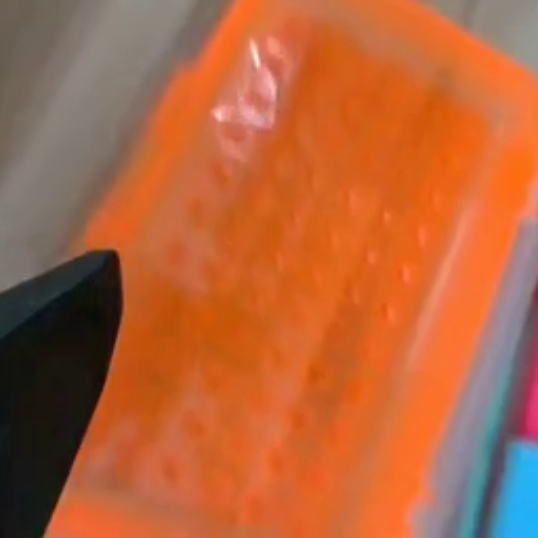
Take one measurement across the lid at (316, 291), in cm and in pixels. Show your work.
Actual span ~ 14.9 cm
Edges: (97, 210), (475, 350)
Span in pixels = sqrt((475 - 97)**2 + (350 - 210)**2) = 403 px
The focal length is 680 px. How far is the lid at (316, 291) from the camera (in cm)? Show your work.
Distance = focal length * actual span / span in pixels = 680 * 14.9 / 403 = 25.1 cm
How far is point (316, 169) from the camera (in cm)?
27.3
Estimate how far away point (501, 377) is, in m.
0.258
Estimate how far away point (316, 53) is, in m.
0.282
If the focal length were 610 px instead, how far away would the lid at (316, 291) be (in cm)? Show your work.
Distance = focal length * actual span / span in pixels = 610 * 14.9 / 403 = 22.6 cm
